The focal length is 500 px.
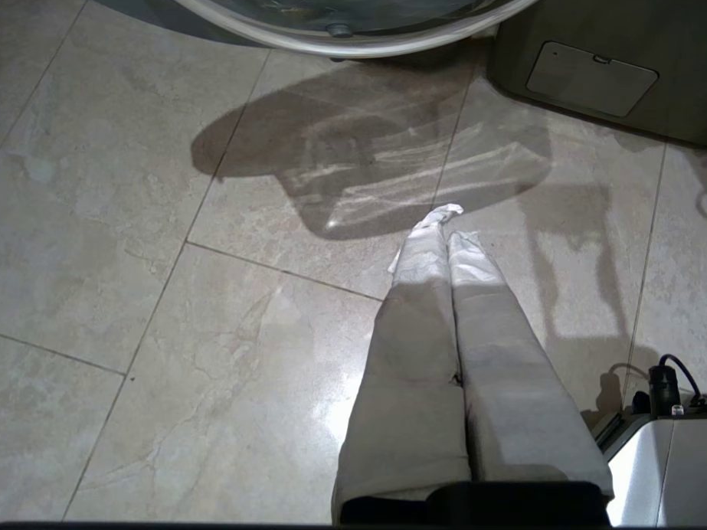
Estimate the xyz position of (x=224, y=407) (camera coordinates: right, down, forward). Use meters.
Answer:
(-0.173, 0.193, 0.693)

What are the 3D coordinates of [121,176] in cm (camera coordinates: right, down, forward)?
(-35.3, -13.6, 79.5)

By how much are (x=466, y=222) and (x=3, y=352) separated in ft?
2.24

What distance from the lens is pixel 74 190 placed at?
0.79 meters

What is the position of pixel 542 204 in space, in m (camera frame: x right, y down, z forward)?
(0.293, -0.093, 0.744)

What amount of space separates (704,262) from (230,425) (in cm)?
73.0

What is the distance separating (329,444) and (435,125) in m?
0.51

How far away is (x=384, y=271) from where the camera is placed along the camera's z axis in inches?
28.72

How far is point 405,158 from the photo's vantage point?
0.78m

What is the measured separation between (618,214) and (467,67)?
34.4 cm

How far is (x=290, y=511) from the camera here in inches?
25.65

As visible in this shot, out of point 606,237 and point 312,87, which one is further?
point 312,87

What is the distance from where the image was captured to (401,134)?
2.594ft

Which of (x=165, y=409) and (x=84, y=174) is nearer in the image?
(x=165, y=409)

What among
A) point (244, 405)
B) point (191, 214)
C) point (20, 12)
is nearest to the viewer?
point (244, 405)

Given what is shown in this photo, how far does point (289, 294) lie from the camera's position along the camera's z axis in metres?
0.73

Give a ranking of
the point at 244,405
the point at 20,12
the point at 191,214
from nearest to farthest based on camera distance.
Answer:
the point at 244,405 < the point at 191,214 < the point at 20,12

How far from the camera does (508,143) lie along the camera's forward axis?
2.547 ft

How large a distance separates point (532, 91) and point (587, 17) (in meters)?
0.17

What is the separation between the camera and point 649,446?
16.23 inches

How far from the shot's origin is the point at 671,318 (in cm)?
68.4

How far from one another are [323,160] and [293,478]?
46.2 cm
